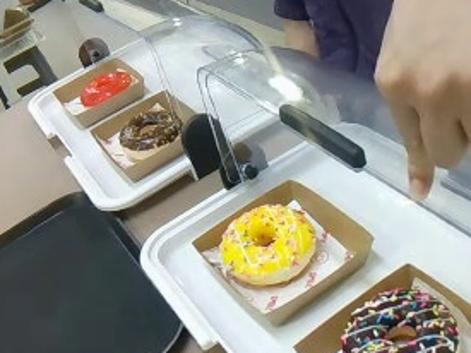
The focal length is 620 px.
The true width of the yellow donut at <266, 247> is 3.6 inches.
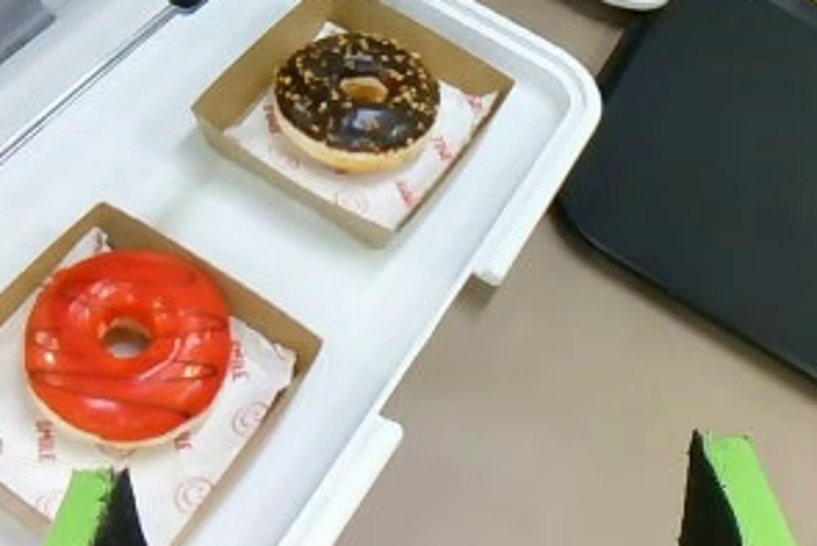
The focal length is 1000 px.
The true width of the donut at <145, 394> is 3.6 inches.
